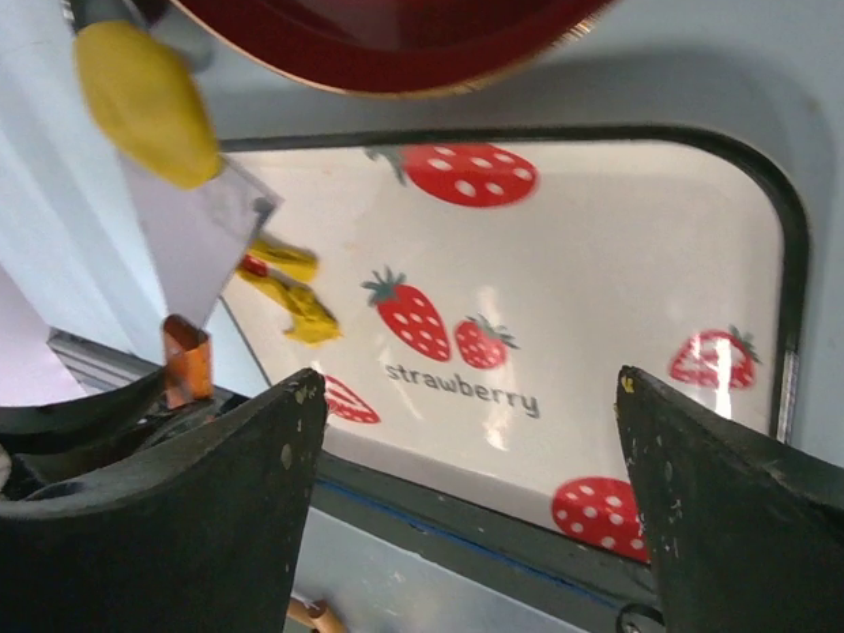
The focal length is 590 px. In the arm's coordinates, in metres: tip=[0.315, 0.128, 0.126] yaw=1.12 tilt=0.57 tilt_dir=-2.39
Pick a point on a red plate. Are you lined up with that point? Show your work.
Red plate: at (380, 37)
Where the gripper would land: (620, 195)
Error right in the picture ≈ -0.105 m
Error up in the picture ≈ 0.043 m
Picture right, in the arm's axes = (cos(yaw), sin(yaw)) = (cos(1.12), sin(1.12)) = (0.436, 0.900)
Picture up, in the arm's axes = (-sin(yaw), cos(yaw)) = (-0.900, 0.436)
Move = error right × picture right + error up × picture up = -0.105 × (0.436, 0.900) + 0.043 × (-0.900, 0.436) = (-0.084, -0.076) m
Target = tip + move = (0.315, 0.128) + (-0.084, -0.076) = (0.231, 0.052) m
Distance to move = √((-0.084)² + (-0.076)²) = 0.113 m
Lined up (within 0.02 m)? 0.113 ≥ 0.02, so no
